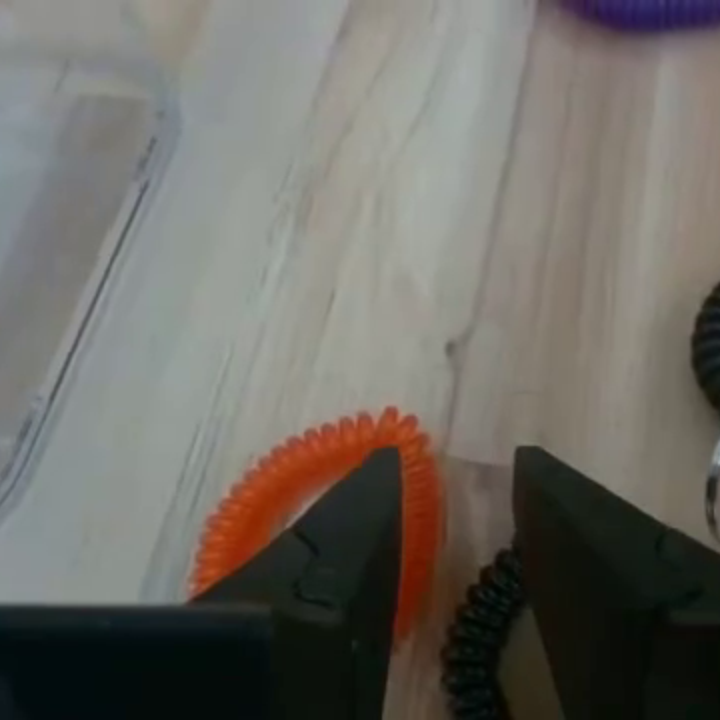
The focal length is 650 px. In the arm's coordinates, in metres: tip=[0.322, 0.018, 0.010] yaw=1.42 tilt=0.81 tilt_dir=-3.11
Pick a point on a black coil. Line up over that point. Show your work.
Black coil: at (483, 609)
Where the gripper would land: (474, 506)
Gap right in the picture ≈ 0.001 m
Gap up in the picture ≈ -0.019 m
Picture right, in the arm's axes = (cos(yaw), sin(yaw)) = (cos(1.42), sin(1.42)) = (0.150, 0.989)
Picture up, in the arm's axes = (-sin(yaw), cos(yaw)) = (-0.989, 0.150)
Move = gap right × picture right + gap up × picture up = 0.001 × (0.150, 0.989) + (-0.019) × (-0.989, 0.150) = (0.019, -0.002) m
New position = tip + move = (0.322, 0.018) + (0.019, -0.002) = (0.341, 0.016) m
Length of the move = √(0.019² + (-0.002)²) = 0.019 m
Already lined up (within 0.02 m)? 0.019 < 0.02, so yes
